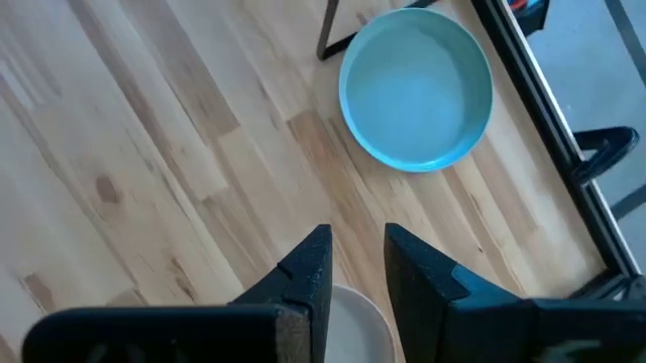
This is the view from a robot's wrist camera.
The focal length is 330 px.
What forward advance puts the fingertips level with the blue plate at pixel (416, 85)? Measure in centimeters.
About 31.0 centimeters along the axis.

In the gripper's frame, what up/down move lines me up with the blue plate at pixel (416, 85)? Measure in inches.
Move the gripper 1.1 inches up.

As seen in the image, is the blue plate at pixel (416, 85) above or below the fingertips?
In the image, the blue plate at pixel (416, 85) is above the fingertips.

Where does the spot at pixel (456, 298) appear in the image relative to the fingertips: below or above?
In the image, the spot at pixel (456, 298) is below the fingertips.

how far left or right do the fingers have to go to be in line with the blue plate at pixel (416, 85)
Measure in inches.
3.6 inches to the right or so.

